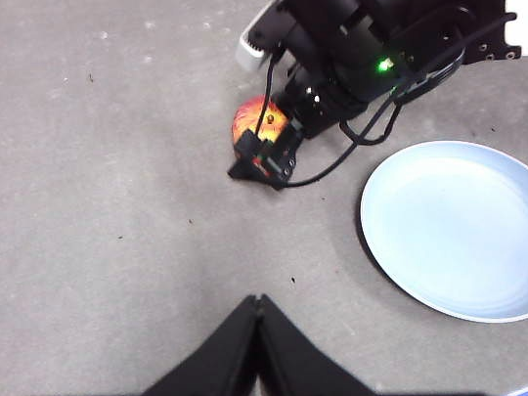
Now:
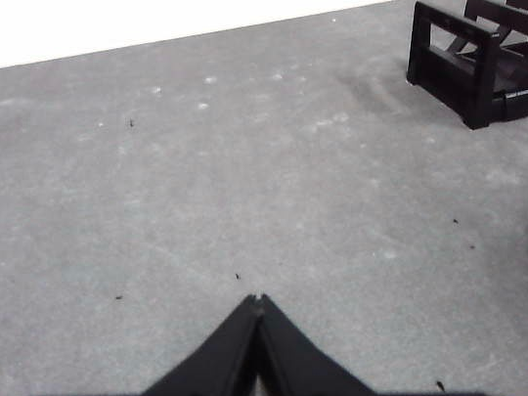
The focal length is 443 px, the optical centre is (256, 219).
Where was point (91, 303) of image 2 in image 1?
[104, 241]
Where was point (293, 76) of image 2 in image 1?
[220, 26]
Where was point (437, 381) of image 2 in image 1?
[291, 277]
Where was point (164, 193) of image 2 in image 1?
[133, 154]
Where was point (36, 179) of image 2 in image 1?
[31, 139]
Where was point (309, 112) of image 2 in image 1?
[232, 73]
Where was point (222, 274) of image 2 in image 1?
[181, 219]
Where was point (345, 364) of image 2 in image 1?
[249, 270]
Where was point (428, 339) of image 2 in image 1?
[291, 255]
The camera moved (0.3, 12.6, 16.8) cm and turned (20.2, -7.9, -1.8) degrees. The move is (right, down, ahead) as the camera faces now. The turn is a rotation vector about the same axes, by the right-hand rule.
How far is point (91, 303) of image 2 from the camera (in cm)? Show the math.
In image 1: (104, 241)
Lens distortion: small
Corrected for the turn = (104, 241) rotated by (-20.2, 7.9, 1.8) degrees = (158, 399)
Parallax in y = 399 − 303 = 96 px
Pixels from centre = 399 − 219 = 180 px
Depth = (focal length × move down − pixels from centre × move ahead) / parallax = (443 × 12.6 − 180 × 16.8) / 96 = (5581.8 − 3024) / 96 = 2557.8 / 96 = 26.6 cm
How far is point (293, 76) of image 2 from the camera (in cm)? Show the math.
In image 1: (220, 26)
Lens distortion: small
Corrected for the turn = (220, 26) rotated by (-20.2, 7.9, 1.8) degrees = (285, 193)
Parallax in y = 193 − 76 = 117 px
Pixels from centre = 193 − 219 = -26 px
Depth = (focal length × move down − pixels from centre × move ahead) / parallax = (443 × 12.6 − (-26) × 16.8) / 117 = (5581.8 − (-436.8)) / 117 = 6018.6 / 117 = 51.4 cm
